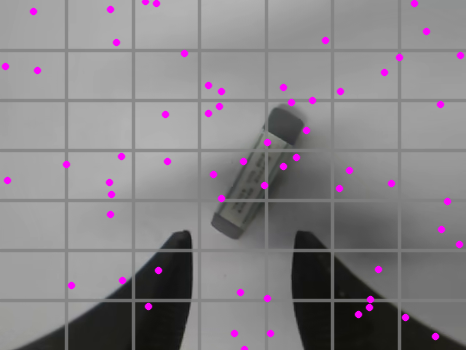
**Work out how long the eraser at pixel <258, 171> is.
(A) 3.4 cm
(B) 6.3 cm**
(B) 6.3 cm

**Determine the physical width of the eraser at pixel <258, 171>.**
1.5 cm

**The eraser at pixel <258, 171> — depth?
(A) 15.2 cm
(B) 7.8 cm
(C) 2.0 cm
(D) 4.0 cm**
(A) 15.2 cm

